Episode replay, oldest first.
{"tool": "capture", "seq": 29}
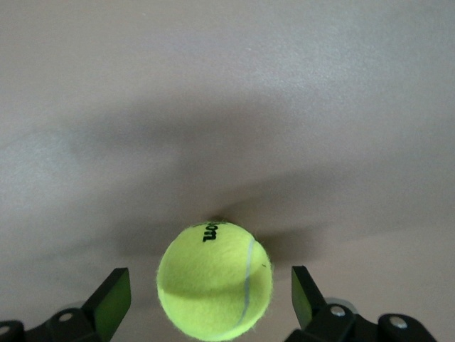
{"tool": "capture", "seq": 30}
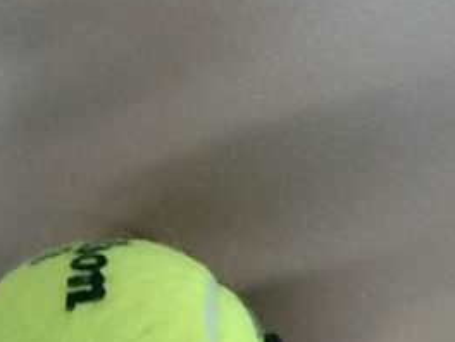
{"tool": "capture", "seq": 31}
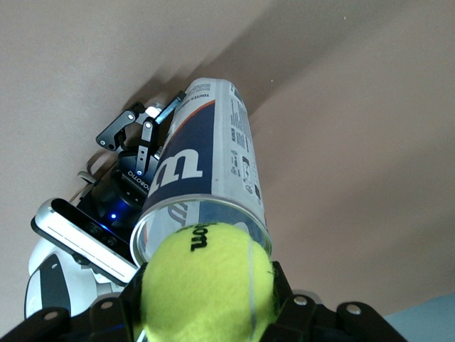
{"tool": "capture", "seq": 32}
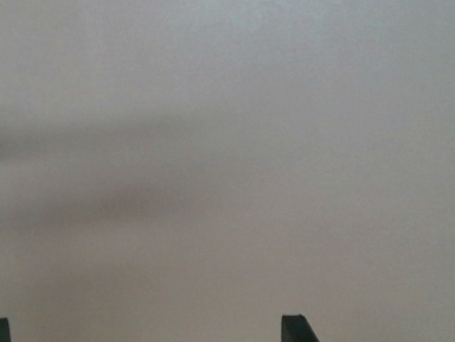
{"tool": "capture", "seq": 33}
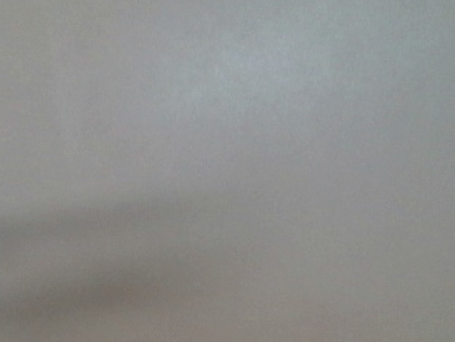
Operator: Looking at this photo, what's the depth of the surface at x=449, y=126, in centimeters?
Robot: Roughly 62.9 centimetres.
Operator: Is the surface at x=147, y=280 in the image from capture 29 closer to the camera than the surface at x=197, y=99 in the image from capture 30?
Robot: Nope.
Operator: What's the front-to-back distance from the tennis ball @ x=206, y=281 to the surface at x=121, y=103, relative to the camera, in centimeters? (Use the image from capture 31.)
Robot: Roughly 20.1 centimetres.
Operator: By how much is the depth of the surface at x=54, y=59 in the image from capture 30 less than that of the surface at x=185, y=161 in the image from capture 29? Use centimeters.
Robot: 2.5 centimetres.
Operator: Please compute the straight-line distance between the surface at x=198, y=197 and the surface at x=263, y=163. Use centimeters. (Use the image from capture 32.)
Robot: Roughly 10.1 centimetres.
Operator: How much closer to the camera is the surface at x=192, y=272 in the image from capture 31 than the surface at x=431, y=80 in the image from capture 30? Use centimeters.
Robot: 5.3 centimetres.
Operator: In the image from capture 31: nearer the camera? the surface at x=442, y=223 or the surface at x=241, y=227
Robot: The surface at x=241, y=227.
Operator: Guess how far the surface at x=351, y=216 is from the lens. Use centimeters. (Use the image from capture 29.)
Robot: Roughly 18.6 centimetres.
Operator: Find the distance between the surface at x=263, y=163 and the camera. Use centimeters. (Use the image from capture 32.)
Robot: Roughly 63.4 centimetres.
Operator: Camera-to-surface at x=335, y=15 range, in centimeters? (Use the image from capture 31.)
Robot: Roughly 26.1 centimetres.
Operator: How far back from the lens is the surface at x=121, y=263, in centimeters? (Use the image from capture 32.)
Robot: Roughly 66.1 centimetres.
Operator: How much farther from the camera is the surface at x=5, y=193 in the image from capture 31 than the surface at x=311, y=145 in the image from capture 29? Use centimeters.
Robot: 21.5 centimetres.
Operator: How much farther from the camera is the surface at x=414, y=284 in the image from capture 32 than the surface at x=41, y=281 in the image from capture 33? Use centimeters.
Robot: 9.1 centimetres.
